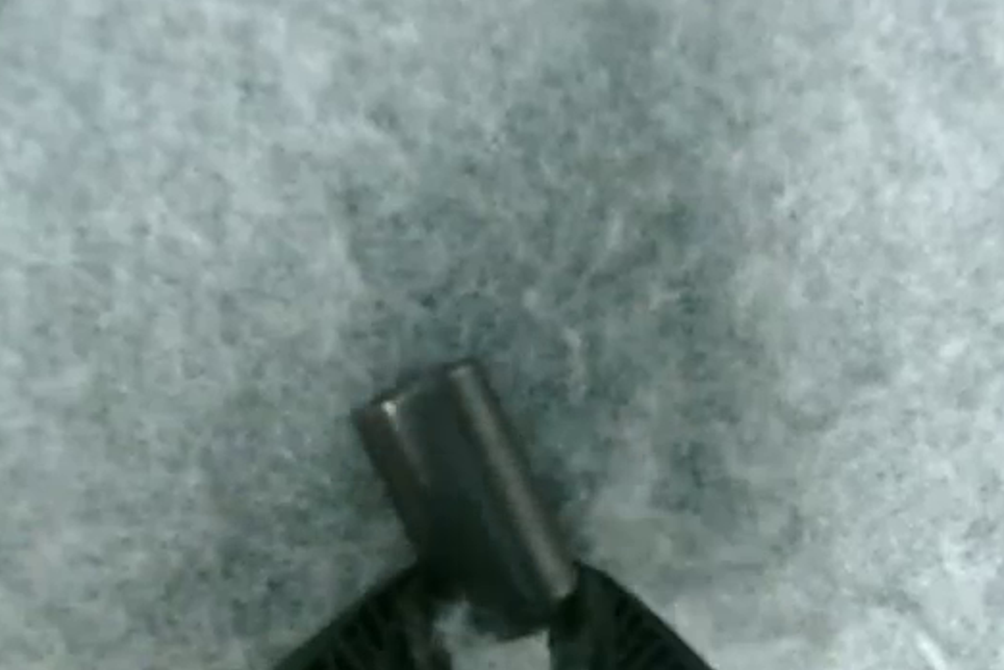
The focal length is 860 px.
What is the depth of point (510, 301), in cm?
13.3
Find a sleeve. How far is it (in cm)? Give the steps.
Position in the image: (464, 493)
Endpoints: (410, 382), (533, 628)
Apparent size = √((533 − 410)² + (628 − 382)²) = 275 px
Real size ≈ 3.8 cm
Distance from the camera = focal length × real size ÷ apparent size = 860 × 3.8 ÷ 275 = 11.9 cm
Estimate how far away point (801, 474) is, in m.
0.144
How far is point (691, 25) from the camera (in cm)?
13.4
